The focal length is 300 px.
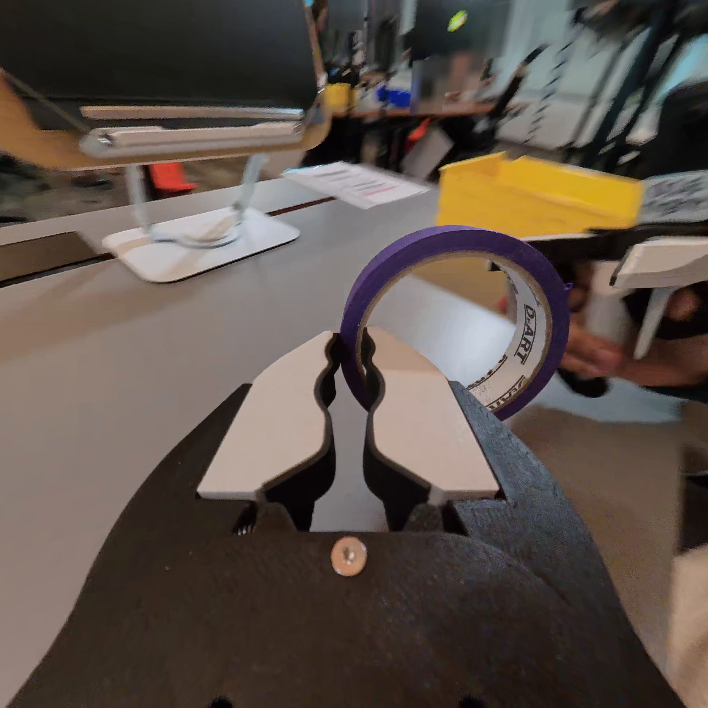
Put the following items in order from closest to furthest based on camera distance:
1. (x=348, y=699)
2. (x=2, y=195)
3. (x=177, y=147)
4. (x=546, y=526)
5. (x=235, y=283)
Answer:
(x=348, y=699)
(x=546, y=526)
(x=177, y=147)
(x=235, y=283)
(x=2, y=195)

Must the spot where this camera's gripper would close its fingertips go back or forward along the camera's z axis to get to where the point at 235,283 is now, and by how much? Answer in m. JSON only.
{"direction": "forward", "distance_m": 0.213}

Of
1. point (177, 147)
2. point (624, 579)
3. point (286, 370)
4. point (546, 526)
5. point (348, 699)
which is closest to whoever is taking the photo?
point (348, 699)

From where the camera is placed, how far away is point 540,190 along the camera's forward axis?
1.729ft

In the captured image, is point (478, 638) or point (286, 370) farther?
point (286, 370)

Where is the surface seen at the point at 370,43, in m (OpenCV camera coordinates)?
(0.070, -1.322, 1.266)

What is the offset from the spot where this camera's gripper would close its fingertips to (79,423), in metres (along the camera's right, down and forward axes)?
(-0.195, 0.060, 0.069)

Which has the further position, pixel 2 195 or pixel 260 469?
pixel 2 195

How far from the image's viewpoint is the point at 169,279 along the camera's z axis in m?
0.34

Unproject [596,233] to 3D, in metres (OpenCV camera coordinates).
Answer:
(0.165, -0.082, 0.202)

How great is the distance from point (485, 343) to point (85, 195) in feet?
10.92

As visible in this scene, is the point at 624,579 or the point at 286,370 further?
the point at 624,579

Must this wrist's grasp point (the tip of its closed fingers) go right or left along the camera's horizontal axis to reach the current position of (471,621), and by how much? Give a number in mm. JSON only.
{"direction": "right", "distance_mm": 18}

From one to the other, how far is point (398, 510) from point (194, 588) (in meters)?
0.04

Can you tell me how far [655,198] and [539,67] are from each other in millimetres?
6803

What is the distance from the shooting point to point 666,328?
16.6 centimetres

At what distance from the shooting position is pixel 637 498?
20.4 cm

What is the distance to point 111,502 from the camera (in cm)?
17.9

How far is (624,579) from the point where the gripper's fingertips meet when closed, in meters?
0.21

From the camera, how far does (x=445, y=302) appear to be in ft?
1.19

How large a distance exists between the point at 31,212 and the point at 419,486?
3217 mm

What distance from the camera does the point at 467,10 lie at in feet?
14.29

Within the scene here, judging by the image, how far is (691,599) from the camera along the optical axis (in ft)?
0.66

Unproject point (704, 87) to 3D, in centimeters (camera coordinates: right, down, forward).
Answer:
(19.8, -15.1, 16.8)

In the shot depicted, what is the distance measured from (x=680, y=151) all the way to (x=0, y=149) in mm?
467

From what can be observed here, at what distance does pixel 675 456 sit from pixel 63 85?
543 mm

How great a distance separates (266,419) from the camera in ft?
0.27
